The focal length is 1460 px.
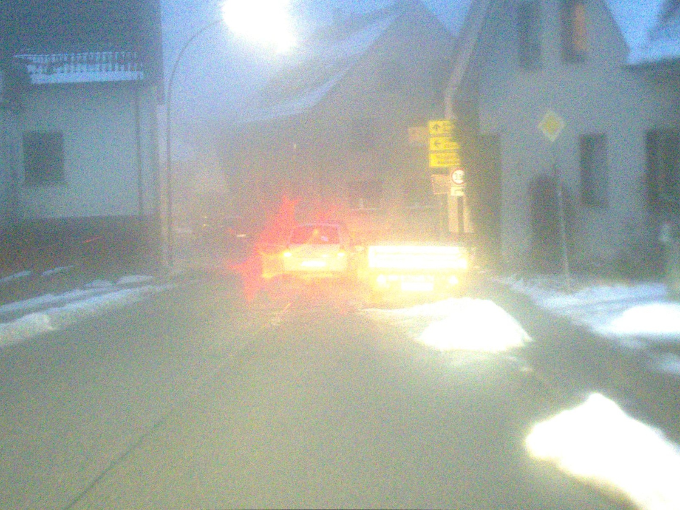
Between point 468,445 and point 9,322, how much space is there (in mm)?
10145

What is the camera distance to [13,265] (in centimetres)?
2363

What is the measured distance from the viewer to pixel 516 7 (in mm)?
33128

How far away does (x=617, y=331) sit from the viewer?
680 inches

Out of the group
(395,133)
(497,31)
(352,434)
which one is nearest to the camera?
(352,434)

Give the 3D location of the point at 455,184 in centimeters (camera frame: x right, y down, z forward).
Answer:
(379, -229, 4794)

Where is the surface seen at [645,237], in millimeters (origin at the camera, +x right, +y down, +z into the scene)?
(6000, -335, 28674)

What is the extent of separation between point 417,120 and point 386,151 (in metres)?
1.44

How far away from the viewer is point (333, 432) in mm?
10444

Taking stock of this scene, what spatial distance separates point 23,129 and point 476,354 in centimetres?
1931

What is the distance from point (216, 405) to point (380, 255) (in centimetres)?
1300

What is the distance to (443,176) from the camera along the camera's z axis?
5462cm

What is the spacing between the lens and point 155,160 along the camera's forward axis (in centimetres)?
3504

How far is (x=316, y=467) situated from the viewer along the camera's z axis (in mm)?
8967

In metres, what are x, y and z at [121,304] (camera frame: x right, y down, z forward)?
(-3.63, 0.82, 24.18)

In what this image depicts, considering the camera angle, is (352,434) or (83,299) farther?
(83,299)

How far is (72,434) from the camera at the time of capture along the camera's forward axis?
10.2m

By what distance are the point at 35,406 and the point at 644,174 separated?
19.0 meters

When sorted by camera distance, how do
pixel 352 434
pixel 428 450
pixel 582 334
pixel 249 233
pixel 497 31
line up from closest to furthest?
pixel 428 450
pixel 352 434
pixel 582 334
pixel 497 31
pixel 249 233

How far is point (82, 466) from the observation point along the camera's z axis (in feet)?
29.1

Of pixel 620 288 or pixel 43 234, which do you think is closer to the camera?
pixel 620 288

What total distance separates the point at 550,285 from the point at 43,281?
29.8ft

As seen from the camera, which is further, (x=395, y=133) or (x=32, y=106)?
(x=395, y=133)
